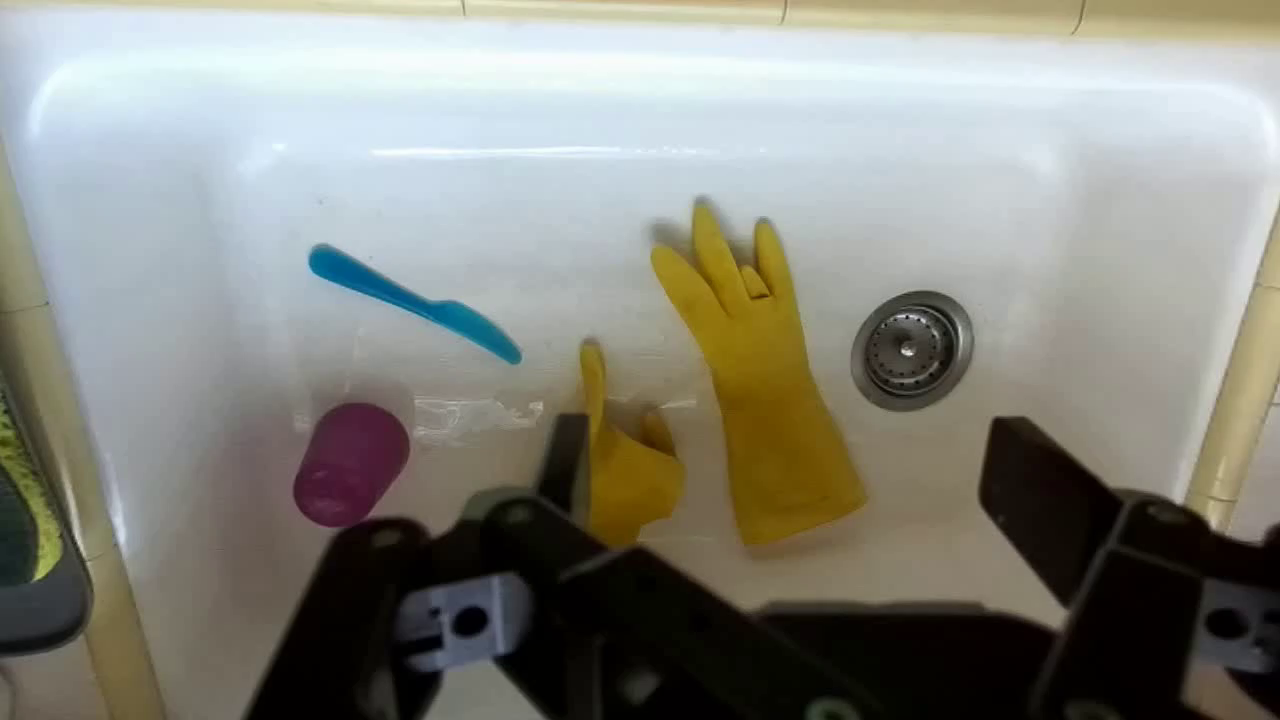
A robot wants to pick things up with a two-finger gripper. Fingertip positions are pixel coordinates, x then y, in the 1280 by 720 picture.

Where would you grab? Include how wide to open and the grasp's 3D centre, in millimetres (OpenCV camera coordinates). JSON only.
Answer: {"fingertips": [[292, 448], [401, 489]], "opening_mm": 83, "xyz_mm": [-223, 80, 550]}

